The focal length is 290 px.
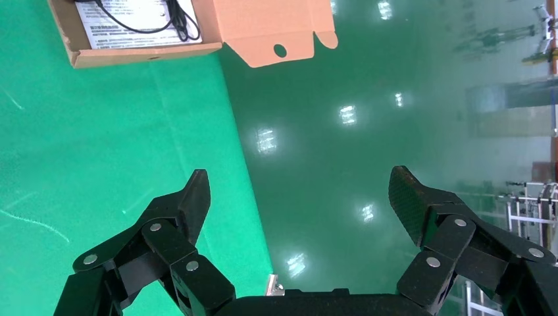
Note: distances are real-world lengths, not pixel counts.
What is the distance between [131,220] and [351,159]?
18.96 inches

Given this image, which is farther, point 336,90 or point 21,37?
point 336,90

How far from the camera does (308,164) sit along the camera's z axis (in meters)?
0.590

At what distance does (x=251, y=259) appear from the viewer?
0.503m

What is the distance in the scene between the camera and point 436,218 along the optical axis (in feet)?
0.353

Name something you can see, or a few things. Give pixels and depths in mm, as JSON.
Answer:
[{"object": "box", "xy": [145, 56], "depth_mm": 358}]

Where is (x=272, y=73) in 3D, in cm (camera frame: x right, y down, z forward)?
(-1.5, -16.0, 52.5)

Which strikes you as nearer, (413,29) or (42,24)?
(42,24)

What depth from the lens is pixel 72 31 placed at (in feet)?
1.080

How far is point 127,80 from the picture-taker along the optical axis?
37.2cm

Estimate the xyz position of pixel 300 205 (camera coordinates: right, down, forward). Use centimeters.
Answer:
(3.9, 8.8, 57.7)

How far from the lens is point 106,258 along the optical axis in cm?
8.7

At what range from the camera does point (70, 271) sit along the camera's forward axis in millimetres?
334

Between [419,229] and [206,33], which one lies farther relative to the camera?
[206,33]

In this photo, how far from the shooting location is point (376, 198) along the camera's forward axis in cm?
75.4

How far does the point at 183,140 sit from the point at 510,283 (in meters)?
0.401

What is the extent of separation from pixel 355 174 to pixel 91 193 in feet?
1.756

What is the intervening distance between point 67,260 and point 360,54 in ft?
2.238
